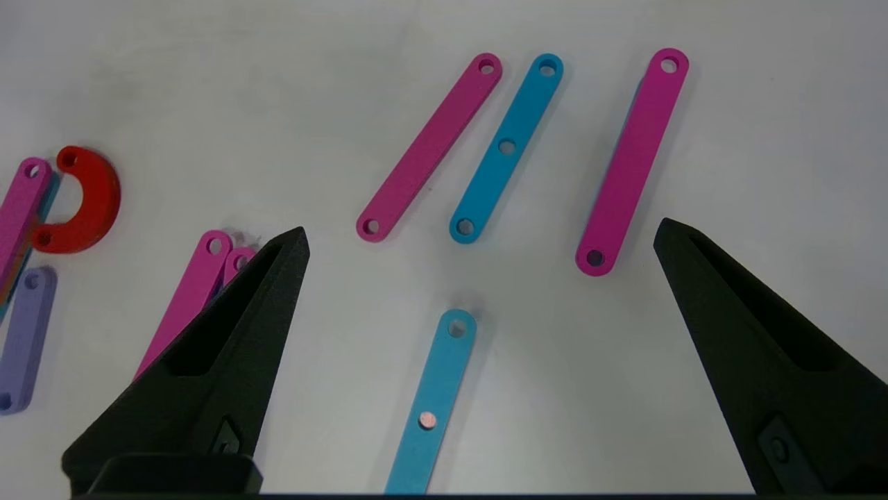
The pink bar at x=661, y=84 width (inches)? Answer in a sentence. The width of the pink bar at x=661, y=84 is 0.8 in.
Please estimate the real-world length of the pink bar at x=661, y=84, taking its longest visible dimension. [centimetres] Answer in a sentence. The maximum extent of the pink bar at x=661, y=84 is roughly 13.0 cm.
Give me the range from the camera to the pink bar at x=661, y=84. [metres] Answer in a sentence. The distance between the lens and the pink bar at x=661, y=84 is 0.239 m.
